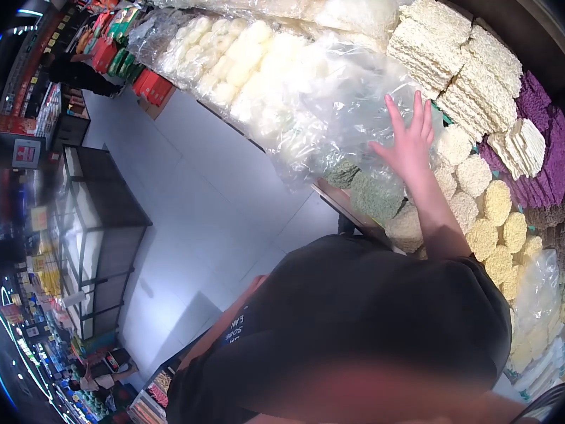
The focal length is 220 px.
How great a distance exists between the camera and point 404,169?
358mm

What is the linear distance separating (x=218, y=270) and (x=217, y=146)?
3.256ft

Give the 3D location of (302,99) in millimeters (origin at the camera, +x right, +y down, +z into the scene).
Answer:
(42, -244, 425)

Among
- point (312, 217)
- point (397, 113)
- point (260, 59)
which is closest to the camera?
point (397, 113)

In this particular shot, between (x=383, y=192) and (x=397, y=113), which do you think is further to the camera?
(x=383, y=192)

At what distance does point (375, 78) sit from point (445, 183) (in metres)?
0.30

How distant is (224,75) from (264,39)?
193mm

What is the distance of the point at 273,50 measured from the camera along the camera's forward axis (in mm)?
566

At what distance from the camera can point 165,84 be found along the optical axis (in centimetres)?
155.5

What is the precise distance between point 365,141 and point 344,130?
56 millimetres

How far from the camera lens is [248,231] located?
1590 mm

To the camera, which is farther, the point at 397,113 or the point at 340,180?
the point at 340,180

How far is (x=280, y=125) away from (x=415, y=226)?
1.467 ft

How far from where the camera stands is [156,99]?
158.7 cm

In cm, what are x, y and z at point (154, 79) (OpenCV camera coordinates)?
(-122.0, -125.6, 150.0)

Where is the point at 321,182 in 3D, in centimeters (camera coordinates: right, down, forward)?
(14.6, -11.0, 80.7)

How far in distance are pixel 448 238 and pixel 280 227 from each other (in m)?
1.23

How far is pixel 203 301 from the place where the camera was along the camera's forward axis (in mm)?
1665

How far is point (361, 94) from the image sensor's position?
15.02 inches

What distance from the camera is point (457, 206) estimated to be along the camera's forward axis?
0.41 meters

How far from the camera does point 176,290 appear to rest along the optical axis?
5.946ft

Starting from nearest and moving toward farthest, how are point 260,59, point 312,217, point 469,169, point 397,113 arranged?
point 397,113, point 469,169, point 260,59, point 312,217

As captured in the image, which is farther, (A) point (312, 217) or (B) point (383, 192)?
(A) point (312, 217)
